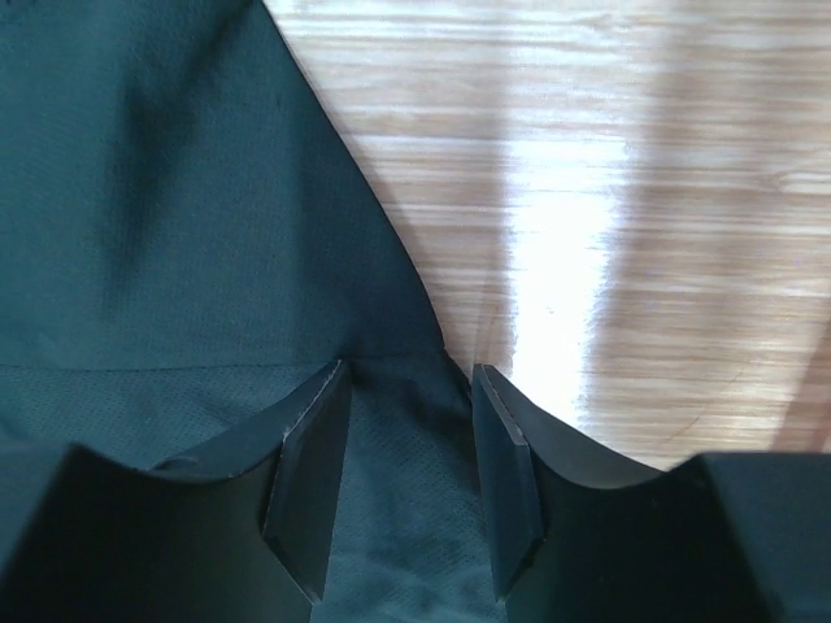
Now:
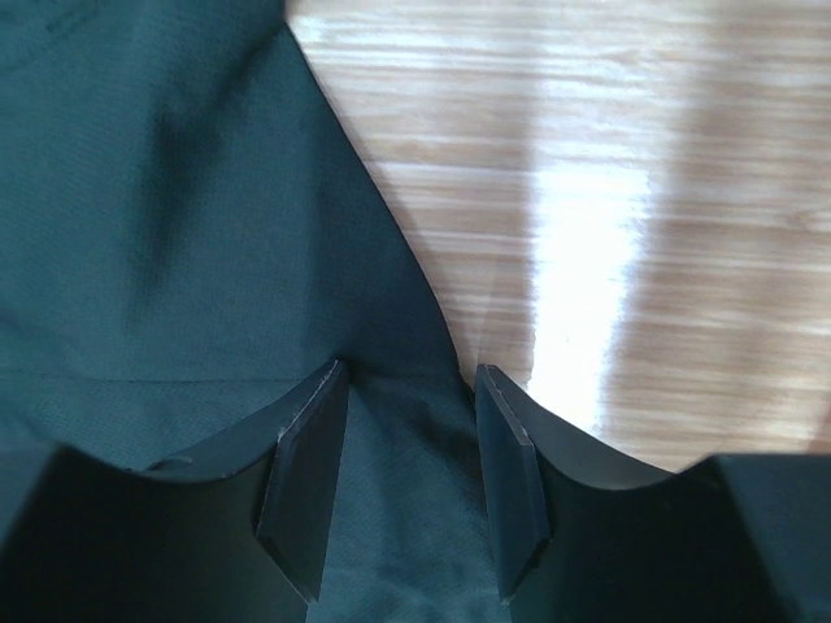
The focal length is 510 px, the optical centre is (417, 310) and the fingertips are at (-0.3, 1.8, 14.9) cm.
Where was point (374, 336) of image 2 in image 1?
[359, 317]
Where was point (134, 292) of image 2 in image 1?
[109, 277]
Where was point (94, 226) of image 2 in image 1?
[64, 208]
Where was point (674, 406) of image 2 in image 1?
[657, 374]
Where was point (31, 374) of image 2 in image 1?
[3, 366]
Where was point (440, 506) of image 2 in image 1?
[431, 485]
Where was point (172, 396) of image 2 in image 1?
[151, 384]
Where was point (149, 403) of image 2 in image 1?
[129, 392]
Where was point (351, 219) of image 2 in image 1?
[330, 196]
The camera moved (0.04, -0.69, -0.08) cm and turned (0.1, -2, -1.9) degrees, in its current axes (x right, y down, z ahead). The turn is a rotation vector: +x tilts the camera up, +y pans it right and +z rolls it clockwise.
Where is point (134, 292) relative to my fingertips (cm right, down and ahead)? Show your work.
Same point in image 1: (109, 277)
Lens distortion: small
Corrected for the turn = (109, 277) rotated by (-0.1, 2, 1.9) degrees = (134, 269)
Shift in y = 269 - 292 = -23 px
Pixels from centre = 269 - 310 = -41 px
Depth = (focal length · move down - pixels from centre · move ahead) / shift = (510 · (-0.69) - (-41) · (-0.08)) / (-23) = (-351.9 - 3.28) / (-23) = -355.18 / (-23) = 15.4 cm
Right of the camera = (x - centre x) · depth / focal length = (134 - 417) · 15.4 / 510 = -8.5 cm
Down from the camera = (y - centre y) · depth / focal length = (292 - 310) · 15.4 / 510 = -0.5 cm
Offset = (right, down, depth) - fingertips = (-8.5, -0.5, 15.4) - (-0.3, 1.8, 14.9) = (-8.2, -2.3, 0.5) cm
Would closing now pinch that exact spot? no
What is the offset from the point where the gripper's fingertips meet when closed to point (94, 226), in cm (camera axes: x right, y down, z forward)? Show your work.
Same point in image 1: (64, 208)
Lens distortion: small
Corrected for the turn = (64, 208) rotated by (-0.1, 2, 1.9) degrees = (93, 200)
Shift in y = 200 - 226 = -26 px
Pixels from centre = 200 - 310 = -110 px
Depth = (focal length · move down - pixels from centre · move ahead) / shift = (510 · (-0.69) - (-110) · (-0.08)) / (-26) = (-351.9 - 8.8) / (-26) = -360.7 / (-26) = 13.9 cm
Right of the camera = (x - centre x) · depth / focal length = (94 - 417) · 13.9 / 510 = -8.8 cm
Down from the camera = (y - centre y) · depth / focal length = (226 - 310) · 13.9 / 510 = -2.3 cm
Offset = (right, down, depth) - fingertips = (-8.8, -2.3, 13.9) - (-0.3, 1.8, 14.9) = (-8.5, -4.1, -1.0) cm
Would closing now pinch that exact spot? no
